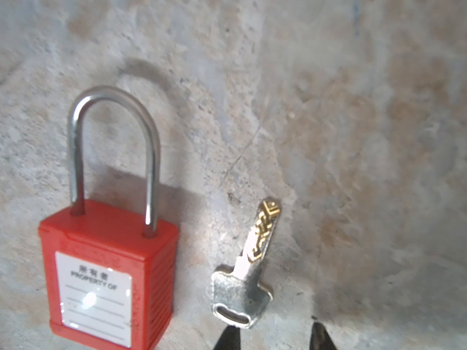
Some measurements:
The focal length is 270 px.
> Moving the red padlock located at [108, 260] away from the photo's centre by pulling: which side is the puller on, right or left?
left
> Dragging the red padlock to the right in the image: toward the centre or away from the centre?
toward the centre
